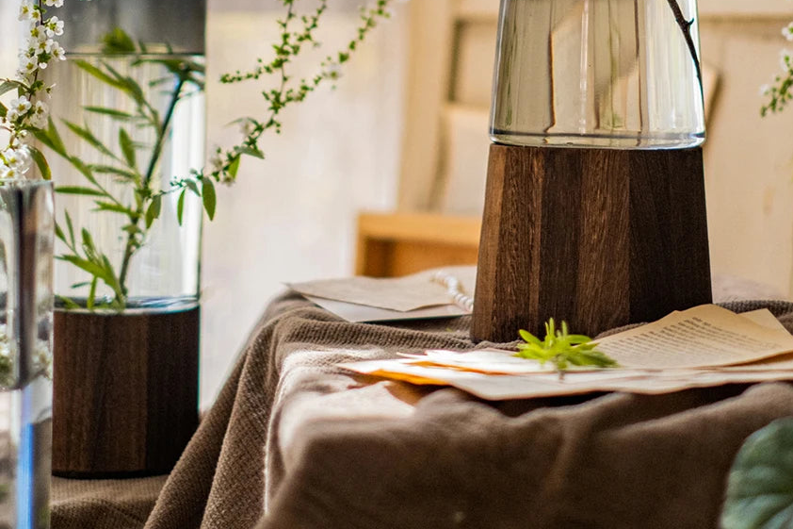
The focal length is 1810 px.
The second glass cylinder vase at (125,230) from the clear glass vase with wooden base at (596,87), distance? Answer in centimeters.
They're about 31.0 centimeters apart.
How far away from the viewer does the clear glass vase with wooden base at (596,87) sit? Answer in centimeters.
Around 102.9 centimeters.
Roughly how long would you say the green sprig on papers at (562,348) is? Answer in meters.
Around 0.053 meters long.
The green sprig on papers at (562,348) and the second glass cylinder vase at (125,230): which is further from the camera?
That's the second glass cylinder vase.
